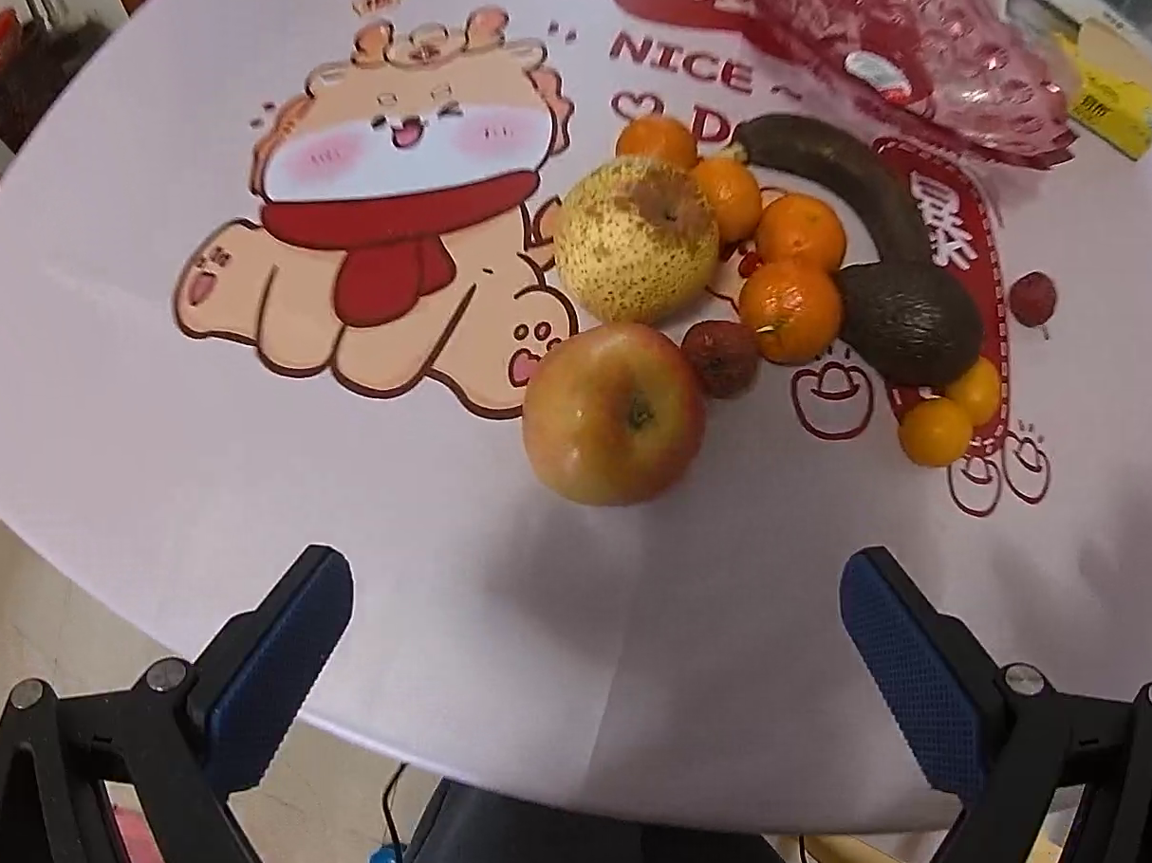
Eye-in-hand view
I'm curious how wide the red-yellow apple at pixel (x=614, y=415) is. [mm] 63 millimeters
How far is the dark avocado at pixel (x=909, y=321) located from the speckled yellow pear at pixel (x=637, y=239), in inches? 4.9 inches
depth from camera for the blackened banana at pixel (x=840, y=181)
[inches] 11.1 inches
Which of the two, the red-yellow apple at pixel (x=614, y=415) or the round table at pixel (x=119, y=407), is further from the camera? the round table
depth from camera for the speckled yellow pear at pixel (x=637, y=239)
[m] 0.204 meters
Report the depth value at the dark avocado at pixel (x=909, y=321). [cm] 22.3 centimeters
